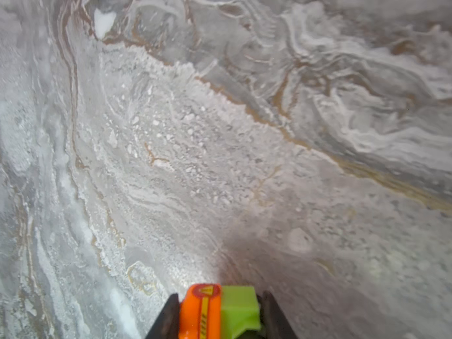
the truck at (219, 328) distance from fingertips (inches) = 0.6
